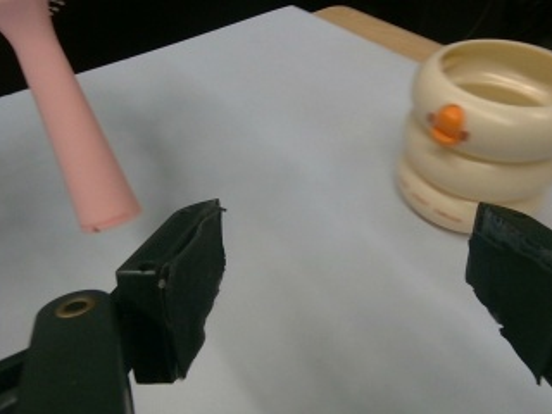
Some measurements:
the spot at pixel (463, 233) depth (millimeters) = 250
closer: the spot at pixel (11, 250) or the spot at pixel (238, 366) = spot at pixel (238, 366)
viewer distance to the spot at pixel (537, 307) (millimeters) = 71
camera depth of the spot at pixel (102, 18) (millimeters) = 573
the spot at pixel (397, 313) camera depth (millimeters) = 216
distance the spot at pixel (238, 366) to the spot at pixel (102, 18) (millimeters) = 569
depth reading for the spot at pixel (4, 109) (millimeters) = 399
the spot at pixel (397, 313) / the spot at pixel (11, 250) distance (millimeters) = 262
